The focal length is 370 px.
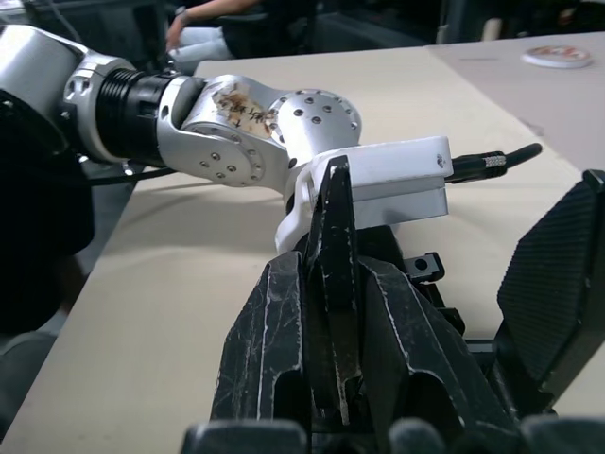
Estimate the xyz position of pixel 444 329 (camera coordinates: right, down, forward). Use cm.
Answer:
(2.5, 1.8, 6.6)

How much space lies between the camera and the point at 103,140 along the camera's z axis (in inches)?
9.09

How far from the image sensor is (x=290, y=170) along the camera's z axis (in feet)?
0.675

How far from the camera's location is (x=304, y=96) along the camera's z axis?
214 mm

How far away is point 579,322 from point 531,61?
57.6 centimetres

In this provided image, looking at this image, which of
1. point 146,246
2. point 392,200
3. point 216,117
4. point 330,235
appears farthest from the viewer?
point 146,246

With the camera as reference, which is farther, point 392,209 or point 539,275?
point 392,209

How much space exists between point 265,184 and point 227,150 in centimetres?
3.1

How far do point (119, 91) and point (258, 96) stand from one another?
0.270ft

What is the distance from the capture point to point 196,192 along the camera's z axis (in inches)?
12.70

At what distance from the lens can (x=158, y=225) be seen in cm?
29.0

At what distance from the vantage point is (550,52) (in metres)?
0.537

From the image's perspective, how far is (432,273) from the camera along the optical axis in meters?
0.162

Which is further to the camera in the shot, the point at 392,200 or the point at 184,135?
the point at 184,135

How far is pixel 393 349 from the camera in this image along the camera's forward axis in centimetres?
6.3

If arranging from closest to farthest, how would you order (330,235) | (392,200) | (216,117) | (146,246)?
1. (330,235)
2. (392,200)
3. (216,117)
4. (146,246)

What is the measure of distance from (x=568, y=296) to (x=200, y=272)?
21.1 cm

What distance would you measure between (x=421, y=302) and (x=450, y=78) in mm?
499

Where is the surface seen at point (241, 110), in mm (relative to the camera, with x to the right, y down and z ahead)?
(-36, -66, 208)

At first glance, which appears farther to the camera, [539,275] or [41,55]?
[41,55]

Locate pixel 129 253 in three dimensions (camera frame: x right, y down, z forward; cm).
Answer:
(-12.7, 1.9, 26.6)

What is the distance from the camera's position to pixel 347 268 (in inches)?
3.21

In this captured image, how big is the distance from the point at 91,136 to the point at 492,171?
222mm
